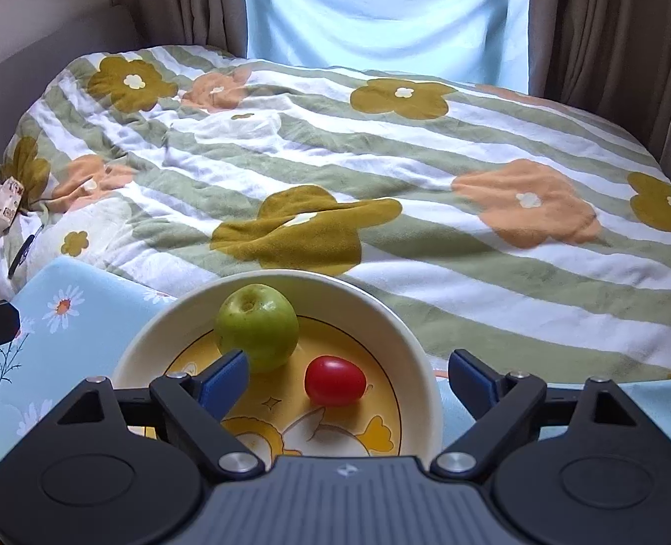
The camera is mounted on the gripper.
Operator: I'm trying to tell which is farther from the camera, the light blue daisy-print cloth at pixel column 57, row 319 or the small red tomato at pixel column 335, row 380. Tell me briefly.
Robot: The light blue daisy-print cloth is the farther one.
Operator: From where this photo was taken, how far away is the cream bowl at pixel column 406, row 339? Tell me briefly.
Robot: Close to 0.208 metres.
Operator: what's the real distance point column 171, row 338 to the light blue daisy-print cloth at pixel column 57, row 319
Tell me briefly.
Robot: Roughly 0.157 metres in a straight line.
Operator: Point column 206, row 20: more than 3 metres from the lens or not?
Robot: No.
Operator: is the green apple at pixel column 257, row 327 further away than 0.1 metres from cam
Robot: Yes.
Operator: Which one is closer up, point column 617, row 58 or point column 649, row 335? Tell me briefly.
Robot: Going with point column 649, row 335.
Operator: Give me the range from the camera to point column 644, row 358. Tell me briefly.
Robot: Maybe 0.362 metres.
